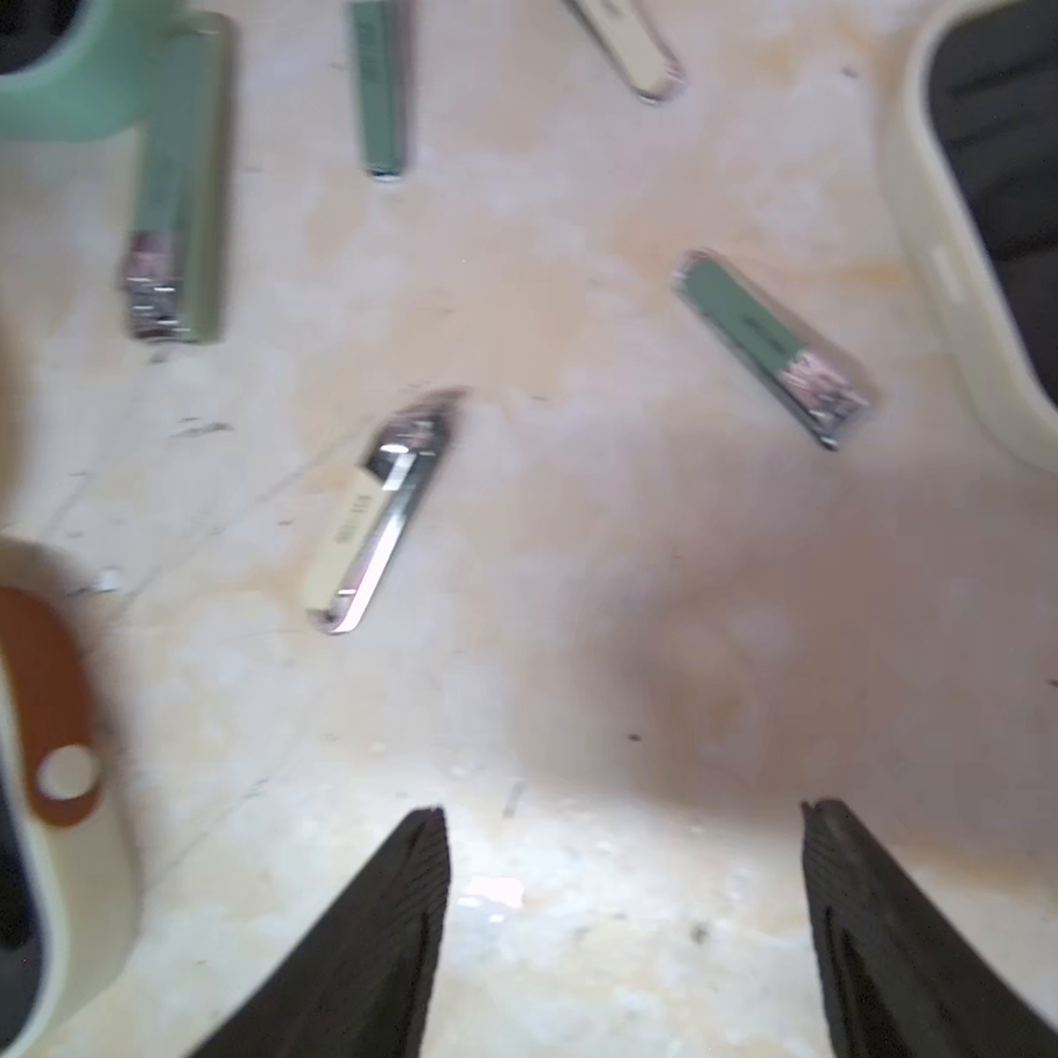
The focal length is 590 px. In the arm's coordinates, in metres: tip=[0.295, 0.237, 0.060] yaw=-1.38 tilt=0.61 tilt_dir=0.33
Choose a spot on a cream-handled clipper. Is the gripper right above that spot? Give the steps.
Cream-handled clipper: at (393, 475)
Spot straight below the gripper: (633, 778)
Error right in the image ≈ -0.061 m
Error up in the image ≈ 0.068 m
Image right, in the arm's axes = (cos(yaw), sin(yaw)) = (cos(-1.38), sin(-1.38)) = (0.190, -0.982)
Image up, in the arm's axes = (-sin(yaw), cos(yaw)) = (0.982, 0.190)
Move = error right × image right + error up × image up = -0.061 × (0.190, -0.982) + 0.068 × (0.982, 0.190) = (0.055, 0.073) m
New position = tip + move = (0.295, 0.237) + (0.055, 0.073) = (0.350, 0.310) m
Length of the move = √(0.055² + 0.073²) = 0.091 m
Lined up (within 0.02 m)? 0.091 ≥ 0.02, so no
